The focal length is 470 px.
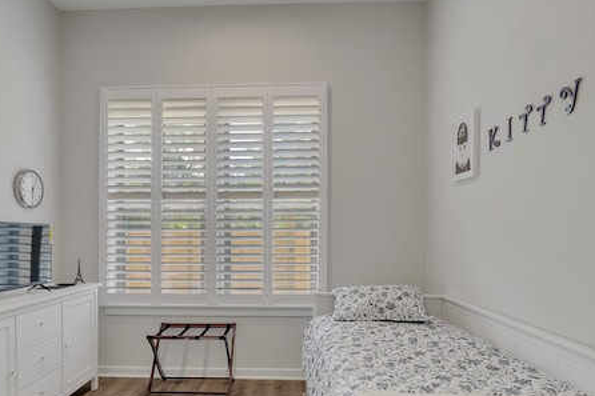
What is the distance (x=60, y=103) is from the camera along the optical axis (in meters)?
3.85

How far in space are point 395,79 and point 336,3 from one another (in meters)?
0.78

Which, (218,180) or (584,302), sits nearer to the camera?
(584,302)

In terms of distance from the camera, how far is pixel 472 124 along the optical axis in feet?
9.35

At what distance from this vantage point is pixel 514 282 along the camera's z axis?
2.37m

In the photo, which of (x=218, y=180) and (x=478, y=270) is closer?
(x=478, y=270)

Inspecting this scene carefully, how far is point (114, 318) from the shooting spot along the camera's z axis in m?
3.78

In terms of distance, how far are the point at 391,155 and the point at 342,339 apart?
1746 millimetres

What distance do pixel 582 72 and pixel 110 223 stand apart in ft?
10.9

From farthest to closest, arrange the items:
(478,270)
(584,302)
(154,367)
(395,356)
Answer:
1. (154,367)
2. (478,270)
3. (395,356)
4. (584,302)

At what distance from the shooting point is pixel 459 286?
3134mm

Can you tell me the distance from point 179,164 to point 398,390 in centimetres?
262

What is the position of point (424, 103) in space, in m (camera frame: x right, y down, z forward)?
(1.02, -0.76, 3.87)

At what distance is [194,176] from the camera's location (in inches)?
150

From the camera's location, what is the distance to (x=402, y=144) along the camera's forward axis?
12.7ft

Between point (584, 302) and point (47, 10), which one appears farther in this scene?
point (47, 10)

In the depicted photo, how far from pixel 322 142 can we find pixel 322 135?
0.05 m

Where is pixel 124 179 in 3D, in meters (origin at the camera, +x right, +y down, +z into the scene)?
(-1.43, -0.15, 3.81)

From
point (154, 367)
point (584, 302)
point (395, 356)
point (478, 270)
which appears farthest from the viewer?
point (154, 367)

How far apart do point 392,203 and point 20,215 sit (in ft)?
9.19

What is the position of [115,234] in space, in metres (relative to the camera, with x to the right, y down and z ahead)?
(-1.51, 0.30, 3.78)

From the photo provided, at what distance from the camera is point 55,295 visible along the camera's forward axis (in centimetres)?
287

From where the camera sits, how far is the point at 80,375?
3232mm
